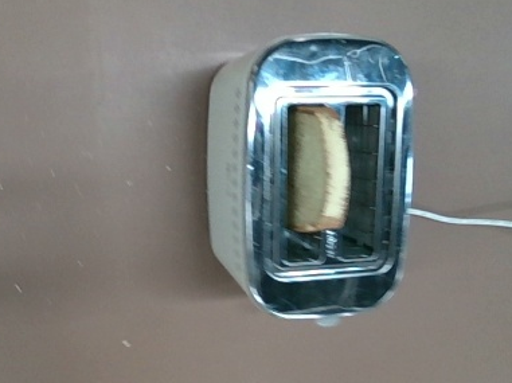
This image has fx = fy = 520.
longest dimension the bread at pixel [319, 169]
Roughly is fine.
About 10 cm.
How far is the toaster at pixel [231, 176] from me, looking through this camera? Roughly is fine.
Maybe 48 cm.
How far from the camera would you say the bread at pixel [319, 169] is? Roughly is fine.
Maybe 42 cm.
